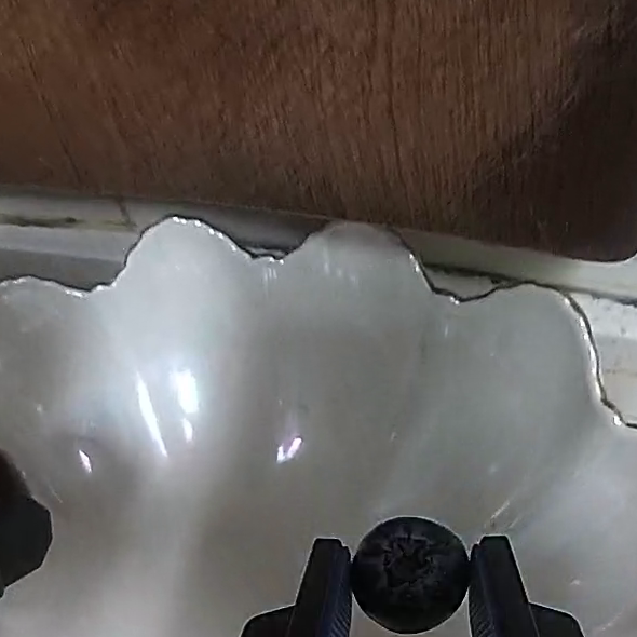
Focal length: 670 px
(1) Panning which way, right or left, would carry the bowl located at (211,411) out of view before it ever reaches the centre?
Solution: right
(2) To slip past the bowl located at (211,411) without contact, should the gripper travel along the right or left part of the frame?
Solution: right
